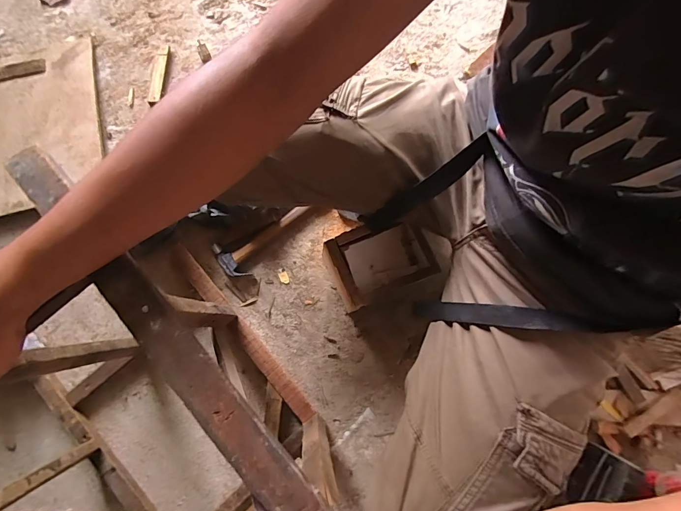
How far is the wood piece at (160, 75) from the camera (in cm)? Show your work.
Edges: (164, 46), (152, 105)
Real size ~ 12.9 cm
Size in the image = sqrt((164 - 152)**2 + (105 - 46)**2) = 60 px
Focal length ~ 360 px
Distance = focal length * real size / size in the image = 360 * 12.9 / 60 = 77.4 cm
